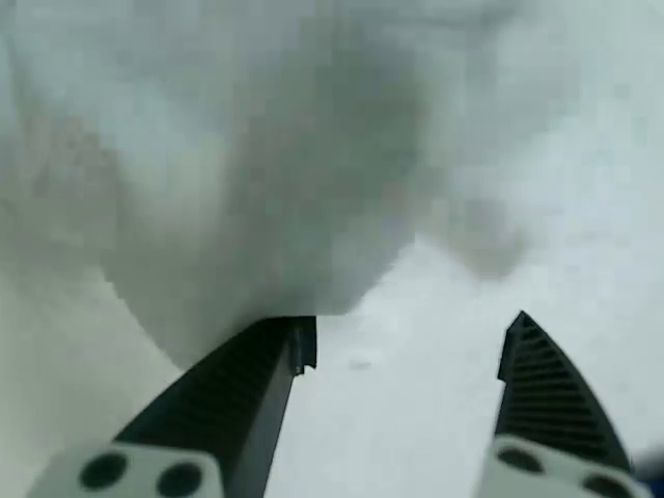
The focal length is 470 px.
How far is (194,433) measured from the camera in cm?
8.5

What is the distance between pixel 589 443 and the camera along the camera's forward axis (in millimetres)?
82

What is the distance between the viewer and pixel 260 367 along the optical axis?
0.104 meters

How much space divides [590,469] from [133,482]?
7.1cm

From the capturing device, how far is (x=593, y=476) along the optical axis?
7.3cm

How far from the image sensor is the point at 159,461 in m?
0.074

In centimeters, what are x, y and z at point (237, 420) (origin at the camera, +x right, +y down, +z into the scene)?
(-2.0, 3.2, 8.8)

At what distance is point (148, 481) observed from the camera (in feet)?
0.231

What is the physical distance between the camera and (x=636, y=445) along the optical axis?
196 millimetres

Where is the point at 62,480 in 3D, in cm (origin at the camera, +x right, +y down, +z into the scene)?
(-4.1, 3.4, 6.9)

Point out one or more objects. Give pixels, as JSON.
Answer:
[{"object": "white cloth", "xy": [260, 156]}]

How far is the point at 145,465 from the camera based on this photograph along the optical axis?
0.073m
